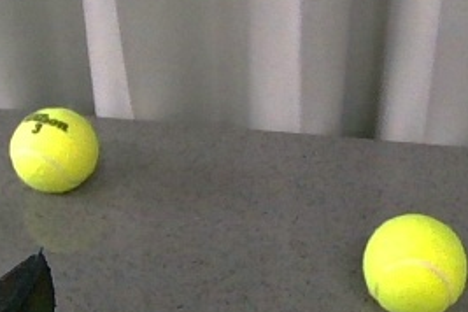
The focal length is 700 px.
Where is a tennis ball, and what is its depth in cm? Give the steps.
Pixel: (412, 263)
Edge pixels: (363, 266), (467, 266)
Apparent size = 467 - 363 = 104 px
True size ≈ 6.7 cm
Depth = focal length · true size / apparent size = 700 · 6.7 / 104 = 45.1 cm
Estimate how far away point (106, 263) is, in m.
0.512
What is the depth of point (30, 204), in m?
0.570
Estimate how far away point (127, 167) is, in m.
0.619
